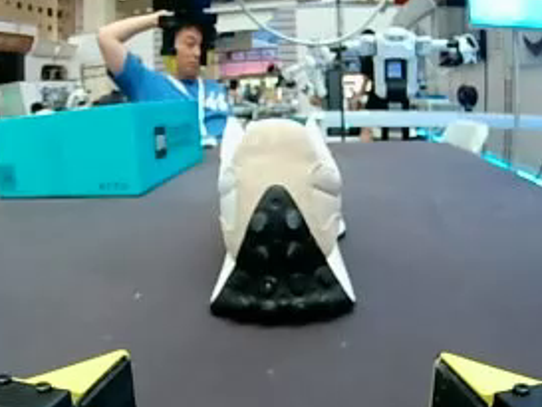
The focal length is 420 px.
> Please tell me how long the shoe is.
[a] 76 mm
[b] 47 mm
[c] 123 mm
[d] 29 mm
c
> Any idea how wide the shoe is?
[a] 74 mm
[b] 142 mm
a
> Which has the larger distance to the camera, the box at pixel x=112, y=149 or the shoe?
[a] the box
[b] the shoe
a
